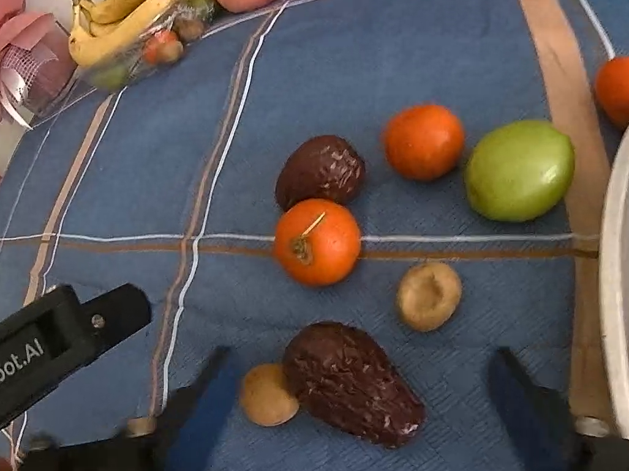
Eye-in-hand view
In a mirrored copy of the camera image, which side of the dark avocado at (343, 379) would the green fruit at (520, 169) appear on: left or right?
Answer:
Left.
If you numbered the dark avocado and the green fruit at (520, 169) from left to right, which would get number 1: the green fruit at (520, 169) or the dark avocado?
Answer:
The dark avocado.
